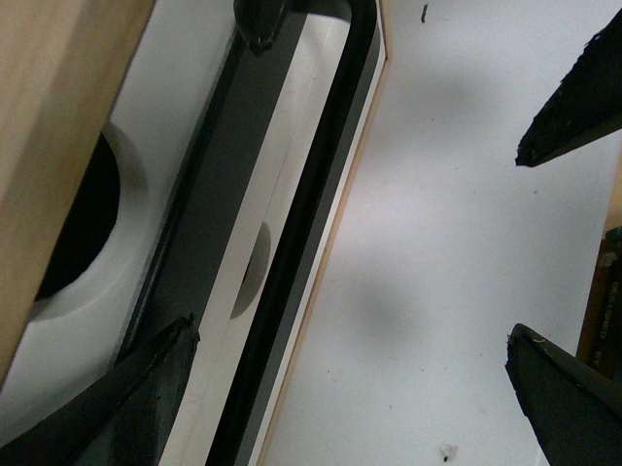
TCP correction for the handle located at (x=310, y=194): left: 0.009 meters / up: 0.022 meters
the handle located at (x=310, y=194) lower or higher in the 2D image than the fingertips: higher
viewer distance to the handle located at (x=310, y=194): 0.117 meters
